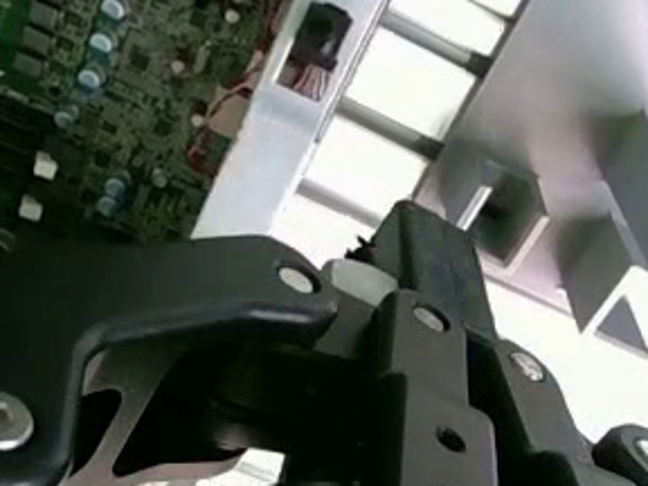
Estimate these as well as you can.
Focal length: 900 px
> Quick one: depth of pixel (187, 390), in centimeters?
10.7 cm
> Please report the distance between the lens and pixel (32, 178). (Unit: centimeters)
36.0 cm
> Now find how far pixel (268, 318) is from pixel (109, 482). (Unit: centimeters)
2.6 cm
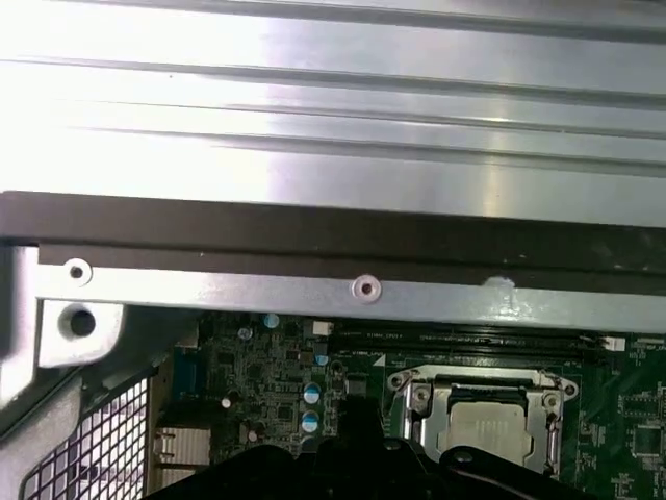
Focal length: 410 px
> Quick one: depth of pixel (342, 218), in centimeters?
7.0 cm
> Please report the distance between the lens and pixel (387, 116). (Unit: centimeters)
24.5 cm
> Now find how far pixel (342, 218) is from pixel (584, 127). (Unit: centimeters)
24.3 cm
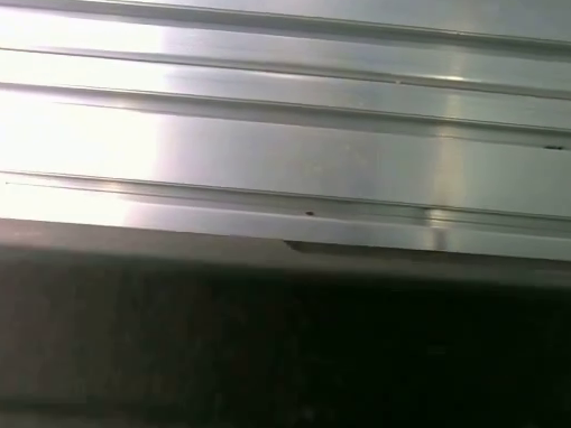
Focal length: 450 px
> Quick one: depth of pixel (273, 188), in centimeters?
20.3 cm
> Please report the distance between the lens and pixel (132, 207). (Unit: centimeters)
21.5 cm
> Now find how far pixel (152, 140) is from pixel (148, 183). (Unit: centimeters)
2.0 cm
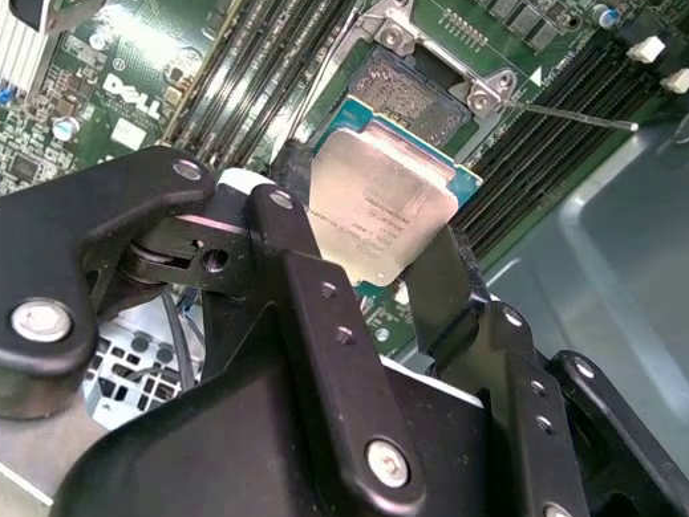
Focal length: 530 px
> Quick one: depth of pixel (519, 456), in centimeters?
7.7 cm
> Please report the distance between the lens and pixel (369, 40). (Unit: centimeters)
21.0 cm
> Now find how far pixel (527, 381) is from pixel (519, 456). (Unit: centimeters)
2.2 cm
